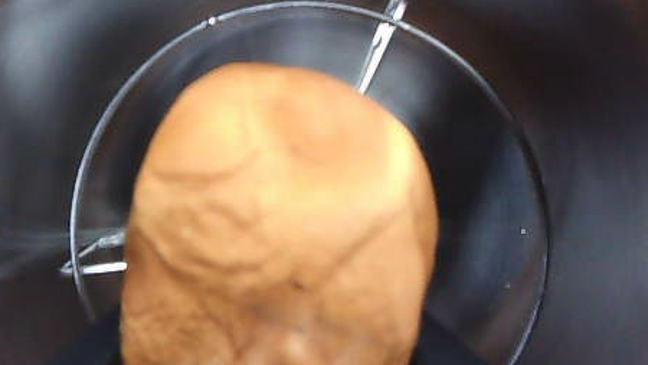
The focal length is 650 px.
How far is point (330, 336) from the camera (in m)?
0.081
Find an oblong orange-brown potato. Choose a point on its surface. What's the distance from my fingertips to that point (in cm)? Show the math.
Where the fingertips would meet: pixel (261, 311), depth ≈ 12.3 cm
Oblong orange-brown potato: pixel (274, 289), depth ≈ 8.2 cm
Ahead = object depth - fingertip depth = 8.2 - 12.3 = -4.1 cm
Right of the fingertips ≈ 0.1 cm
Down from the fingertips ≈ -1.3 cm
Straight-line distance = √(ahead² + right² + down²) = √((-4.1)² + 0.1² + (-1.3)²) = 4.3 cm
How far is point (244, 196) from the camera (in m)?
0.085
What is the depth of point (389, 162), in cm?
9.0
